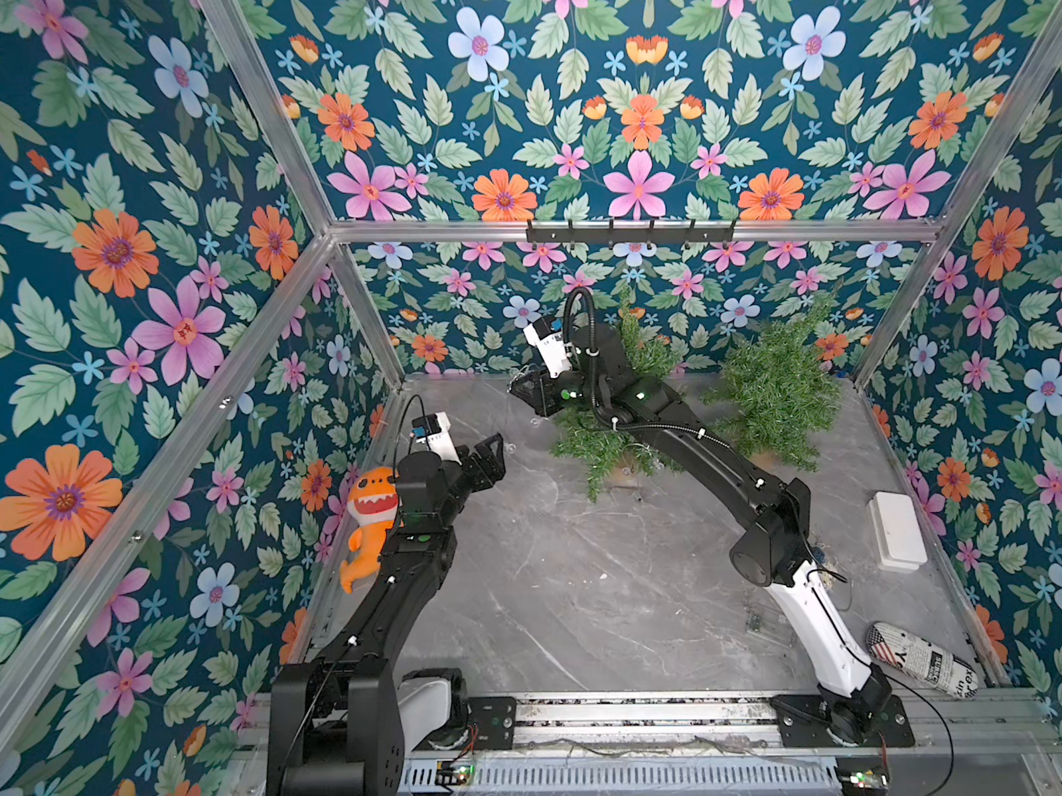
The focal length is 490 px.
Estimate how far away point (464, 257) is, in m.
1.01
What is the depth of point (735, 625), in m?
0.85
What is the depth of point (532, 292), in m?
1.08
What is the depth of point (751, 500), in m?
0.58
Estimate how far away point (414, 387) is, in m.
1.23
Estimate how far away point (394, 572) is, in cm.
56.7
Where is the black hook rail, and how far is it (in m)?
(535, 235), 0.933 m
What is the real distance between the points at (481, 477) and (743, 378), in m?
0.51
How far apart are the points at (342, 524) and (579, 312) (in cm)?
69.1
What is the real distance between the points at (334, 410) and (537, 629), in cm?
61.7
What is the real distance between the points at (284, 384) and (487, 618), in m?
0.55
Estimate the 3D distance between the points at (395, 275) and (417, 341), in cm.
18.5
